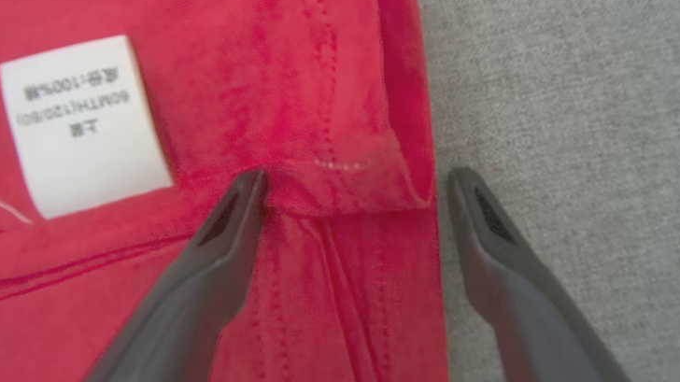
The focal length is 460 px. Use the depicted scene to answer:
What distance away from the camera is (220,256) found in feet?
0.277

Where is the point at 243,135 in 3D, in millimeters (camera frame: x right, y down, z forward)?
(-21, -12, 103)

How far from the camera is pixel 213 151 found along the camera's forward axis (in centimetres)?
10.4

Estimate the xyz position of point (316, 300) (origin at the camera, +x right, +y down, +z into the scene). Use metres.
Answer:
(-0.005, 0.023, 0.097)

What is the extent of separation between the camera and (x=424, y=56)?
103mm

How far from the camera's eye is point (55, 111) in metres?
0.091

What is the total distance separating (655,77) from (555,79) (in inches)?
0.85

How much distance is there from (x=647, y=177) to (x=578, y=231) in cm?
1.9

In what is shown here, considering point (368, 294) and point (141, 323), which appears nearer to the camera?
point (141, 323)

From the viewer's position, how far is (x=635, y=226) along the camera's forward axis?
9.3 centimetres

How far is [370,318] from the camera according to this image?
0.097 metres

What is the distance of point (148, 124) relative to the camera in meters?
0.098

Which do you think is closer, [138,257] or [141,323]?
[141,323]

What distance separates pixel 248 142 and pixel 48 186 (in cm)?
4.2

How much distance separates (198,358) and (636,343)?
85 millimetres

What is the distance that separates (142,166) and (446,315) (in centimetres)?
7.3

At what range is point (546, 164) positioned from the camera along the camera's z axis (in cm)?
9.7

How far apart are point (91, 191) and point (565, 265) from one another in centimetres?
10.2

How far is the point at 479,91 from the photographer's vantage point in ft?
0.330

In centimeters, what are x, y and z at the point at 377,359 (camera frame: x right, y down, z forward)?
(0.8, 3.5, 9.6)

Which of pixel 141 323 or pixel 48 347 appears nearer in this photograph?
pixel 141 323
